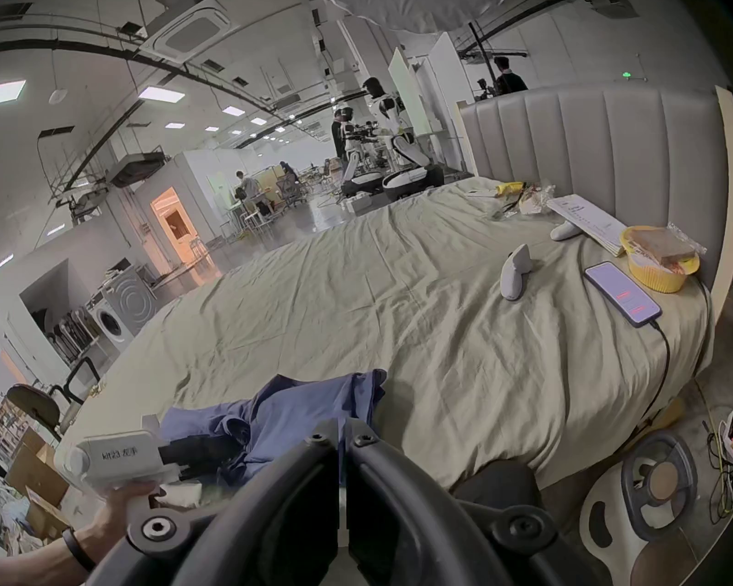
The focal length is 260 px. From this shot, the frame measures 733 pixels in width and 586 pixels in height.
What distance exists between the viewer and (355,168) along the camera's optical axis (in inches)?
153.81

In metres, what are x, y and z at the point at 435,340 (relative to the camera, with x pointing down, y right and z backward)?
(0.072, 0.108, -0.389)

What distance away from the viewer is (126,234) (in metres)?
5.172

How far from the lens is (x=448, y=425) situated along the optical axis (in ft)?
0.871

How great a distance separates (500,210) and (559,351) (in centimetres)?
55.9

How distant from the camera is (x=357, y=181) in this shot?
388.7 cm

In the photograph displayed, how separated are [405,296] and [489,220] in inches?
15.09

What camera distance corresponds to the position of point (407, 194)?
2.819 metres

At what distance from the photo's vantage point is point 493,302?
0.415 metres

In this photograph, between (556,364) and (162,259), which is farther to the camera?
(162,259)

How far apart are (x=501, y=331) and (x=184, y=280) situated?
5914 mm

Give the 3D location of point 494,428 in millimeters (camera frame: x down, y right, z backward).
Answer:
(146, 145, -241)

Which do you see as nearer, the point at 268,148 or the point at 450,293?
the point at 450,293

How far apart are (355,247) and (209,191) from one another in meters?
7.171

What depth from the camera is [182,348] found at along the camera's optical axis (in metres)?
0.651

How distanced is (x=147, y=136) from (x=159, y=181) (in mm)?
1527

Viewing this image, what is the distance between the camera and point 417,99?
123.89 inches

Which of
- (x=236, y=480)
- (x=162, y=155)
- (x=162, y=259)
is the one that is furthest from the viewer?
(x=162, y=259)

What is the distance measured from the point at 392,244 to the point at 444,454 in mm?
606

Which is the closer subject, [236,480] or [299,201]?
[236,480]

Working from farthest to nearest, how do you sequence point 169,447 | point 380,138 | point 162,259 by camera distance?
1. point 162,259
2. point 380,138
3. point 169,447

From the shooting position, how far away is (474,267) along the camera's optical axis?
0.519 metres

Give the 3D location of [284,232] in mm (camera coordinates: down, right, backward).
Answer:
(-1063, -1404, -4315)
